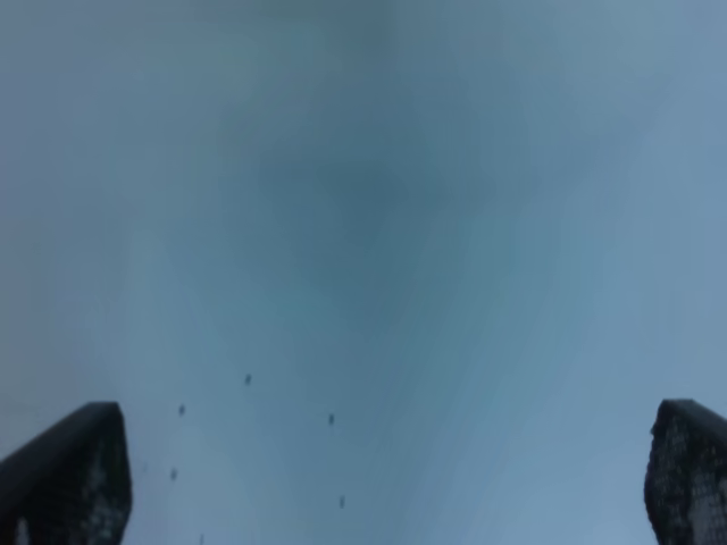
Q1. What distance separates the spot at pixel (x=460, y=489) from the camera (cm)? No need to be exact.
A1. 24 cm

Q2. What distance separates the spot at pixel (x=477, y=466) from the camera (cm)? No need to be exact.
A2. 24 cm

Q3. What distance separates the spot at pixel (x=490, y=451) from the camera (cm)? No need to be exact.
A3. 24 cm

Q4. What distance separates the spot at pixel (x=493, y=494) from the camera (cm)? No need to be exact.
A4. 24 cm

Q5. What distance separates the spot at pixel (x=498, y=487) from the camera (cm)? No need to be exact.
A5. 24 cm

